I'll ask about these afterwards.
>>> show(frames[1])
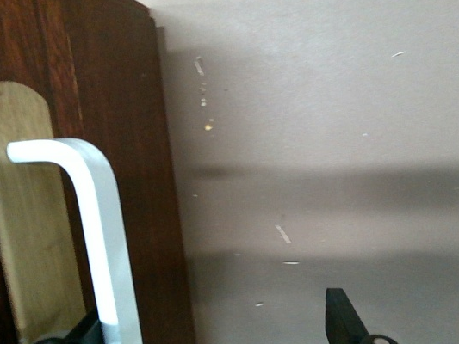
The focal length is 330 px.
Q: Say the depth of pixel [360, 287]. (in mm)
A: 243
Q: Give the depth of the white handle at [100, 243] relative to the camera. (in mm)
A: 115
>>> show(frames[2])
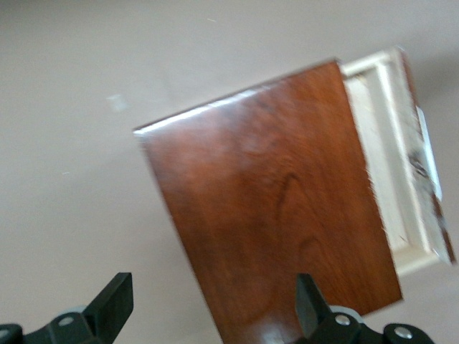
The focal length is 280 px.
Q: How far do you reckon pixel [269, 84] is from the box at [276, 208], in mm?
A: 151
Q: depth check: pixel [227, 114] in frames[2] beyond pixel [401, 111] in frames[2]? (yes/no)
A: No.
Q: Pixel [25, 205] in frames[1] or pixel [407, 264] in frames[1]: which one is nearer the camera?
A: pixel [25, 205] in frames[1]
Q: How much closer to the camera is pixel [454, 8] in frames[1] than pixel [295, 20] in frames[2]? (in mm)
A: 329
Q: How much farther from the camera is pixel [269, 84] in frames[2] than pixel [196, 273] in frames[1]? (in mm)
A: 43
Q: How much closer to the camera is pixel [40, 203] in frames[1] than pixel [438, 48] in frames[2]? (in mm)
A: 410
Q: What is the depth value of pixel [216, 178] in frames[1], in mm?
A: 265
